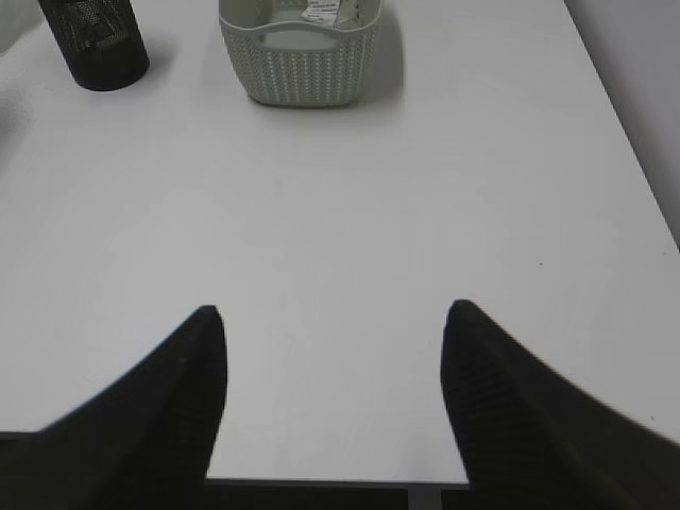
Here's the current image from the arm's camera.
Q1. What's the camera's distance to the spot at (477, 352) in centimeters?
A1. approximately 9.7 cm

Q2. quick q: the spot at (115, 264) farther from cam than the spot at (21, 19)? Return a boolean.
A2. false

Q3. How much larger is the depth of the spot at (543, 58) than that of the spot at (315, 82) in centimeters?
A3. approximately 7.6 cm

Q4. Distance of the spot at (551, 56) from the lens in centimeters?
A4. approximately 55.6 cm

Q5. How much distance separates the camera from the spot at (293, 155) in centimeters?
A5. approximately 47.1 cm

